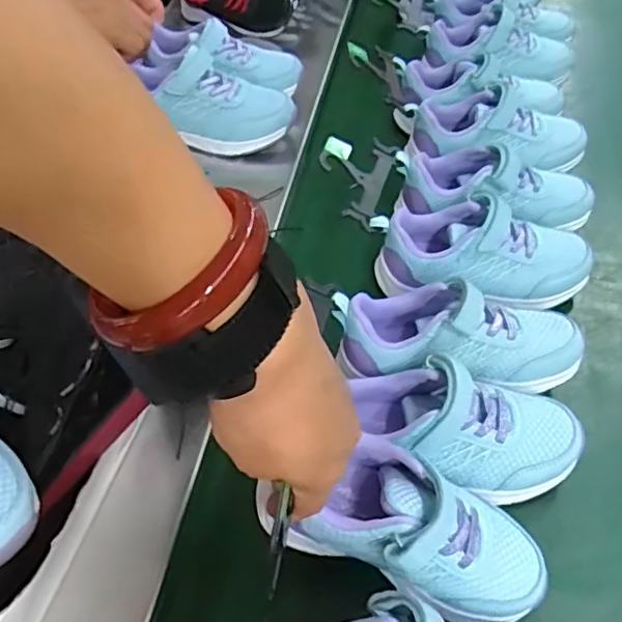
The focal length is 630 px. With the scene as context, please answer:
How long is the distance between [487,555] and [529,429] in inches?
3.62

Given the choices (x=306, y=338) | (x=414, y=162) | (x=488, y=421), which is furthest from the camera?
(x=414, y=162)

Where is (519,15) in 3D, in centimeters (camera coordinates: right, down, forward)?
(24.6, -34.8, 73.7)

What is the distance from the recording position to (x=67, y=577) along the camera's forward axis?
0.382m

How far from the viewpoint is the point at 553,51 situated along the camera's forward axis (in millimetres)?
737

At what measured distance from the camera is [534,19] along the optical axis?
768mm

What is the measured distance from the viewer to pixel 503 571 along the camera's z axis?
36.0 centimetres

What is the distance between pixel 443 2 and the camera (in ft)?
2.515

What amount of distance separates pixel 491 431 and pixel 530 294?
6.22 inches

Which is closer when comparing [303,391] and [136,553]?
[303,391]

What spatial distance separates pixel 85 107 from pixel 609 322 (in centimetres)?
48.0

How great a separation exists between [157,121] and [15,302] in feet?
0.719

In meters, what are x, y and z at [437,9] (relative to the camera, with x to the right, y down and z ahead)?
(0.156, -0.370, 0.770)

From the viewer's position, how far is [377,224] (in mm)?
511

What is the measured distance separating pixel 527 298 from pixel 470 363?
0.114 metres

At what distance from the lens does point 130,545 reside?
44.7cm

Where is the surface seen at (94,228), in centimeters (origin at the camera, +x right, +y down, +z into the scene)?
(-6.1, -2.3, 17.6)

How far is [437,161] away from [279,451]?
40.9 centimetres

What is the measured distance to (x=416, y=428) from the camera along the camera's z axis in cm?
39.3

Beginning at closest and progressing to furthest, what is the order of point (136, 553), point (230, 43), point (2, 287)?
point (2, 287), point (136, 553), point (230, 43)

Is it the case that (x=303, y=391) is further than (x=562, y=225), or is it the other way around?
(x=562, y=225)

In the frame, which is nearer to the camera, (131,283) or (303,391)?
(131,283)

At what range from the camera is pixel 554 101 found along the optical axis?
687 millimetres
